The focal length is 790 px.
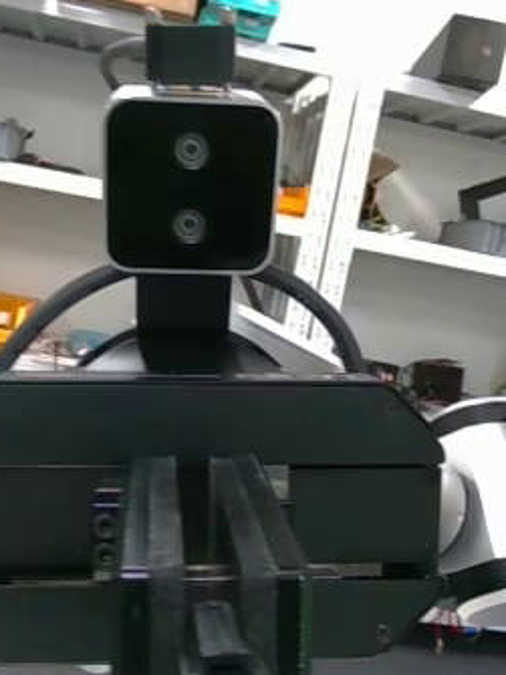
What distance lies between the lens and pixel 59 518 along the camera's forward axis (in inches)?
7.16

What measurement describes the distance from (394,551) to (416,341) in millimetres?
3209

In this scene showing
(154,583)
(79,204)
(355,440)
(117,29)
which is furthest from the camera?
(79,204)

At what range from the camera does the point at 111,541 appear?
179mm

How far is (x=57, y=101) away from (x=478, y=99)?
1.554m

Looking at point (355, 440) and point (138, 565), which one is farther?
point (355, 440)

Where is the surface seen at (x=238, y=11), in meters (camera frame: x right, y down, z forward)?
(-0.047, -1.058, 2.615)

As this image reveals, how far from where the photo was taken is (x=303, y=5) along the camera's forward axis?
3.210 m

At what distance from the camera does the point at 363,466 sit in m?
0.190

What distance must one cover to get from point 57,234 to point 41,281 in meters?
0.186

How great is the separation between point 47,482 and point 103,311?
289.1 centimetres

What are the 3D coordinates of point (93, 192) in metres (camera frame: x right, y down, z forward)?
(-0.520, -0.471, 2.590)

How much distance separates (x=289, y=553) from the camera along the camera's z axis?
5.21 inches

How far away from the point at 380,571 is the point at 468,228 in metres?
2.906

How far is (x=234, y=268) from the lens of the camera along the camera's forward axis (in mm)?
208

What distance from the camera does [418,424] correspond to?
191mm

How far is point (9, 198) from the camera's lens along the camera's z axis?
2.961 m

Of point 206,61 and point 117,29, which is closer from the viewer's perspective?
point 206,61

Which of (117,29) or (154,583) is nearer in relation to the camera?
(154,583)

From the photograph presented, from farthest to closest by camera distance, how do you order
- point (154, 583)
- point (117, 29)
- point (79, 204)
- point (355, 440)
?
1. point (79, 204)
2. point (117, 29)
3. point (355, 440)
4. point (154, 583)

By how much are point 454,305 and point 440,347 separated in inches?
7.32

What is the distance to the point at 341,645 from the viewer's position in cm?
18.7

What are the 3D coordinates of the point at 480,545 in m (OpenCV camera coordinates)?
(0.120, 0.110, 0.417)
